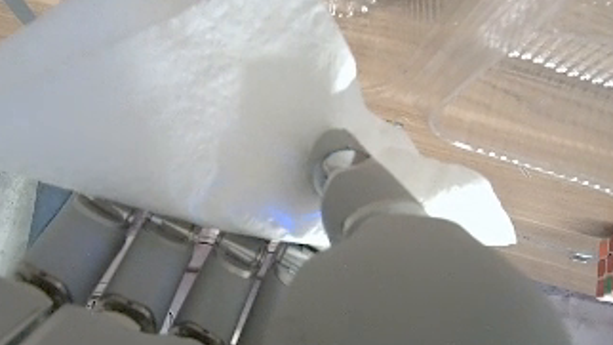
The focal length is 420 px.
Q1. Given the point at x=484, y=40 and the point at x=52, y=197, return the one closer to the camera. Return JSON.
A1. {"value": "point at x=484, y=40"}

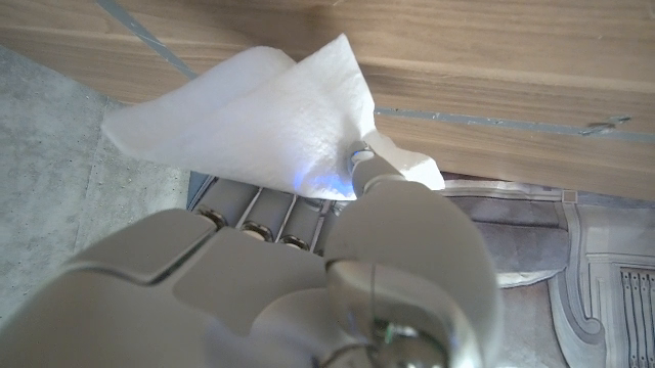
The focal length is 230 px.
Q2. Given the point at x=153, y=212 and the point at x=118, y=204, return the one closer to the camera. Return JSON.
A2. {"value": "point at x=118, y=204"}

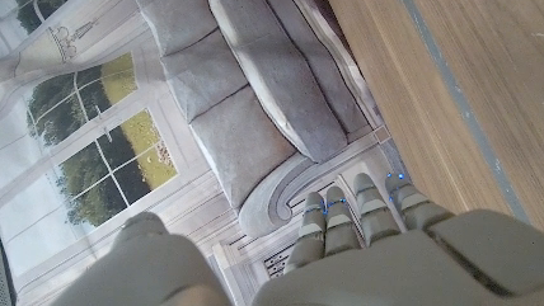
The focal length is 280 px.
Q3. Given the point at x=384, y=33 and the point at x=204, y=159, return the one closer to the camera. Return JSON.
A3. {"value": "point at x=384, y=33"}

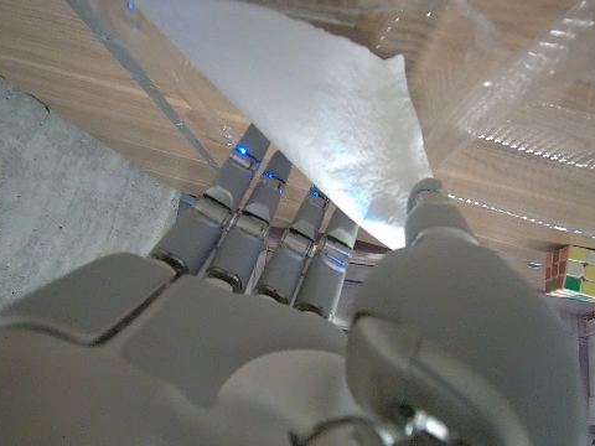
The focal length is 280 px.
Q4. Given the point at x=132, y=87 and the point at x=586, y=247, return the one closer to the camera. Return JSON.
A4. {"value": "point at x=132, y=87"}

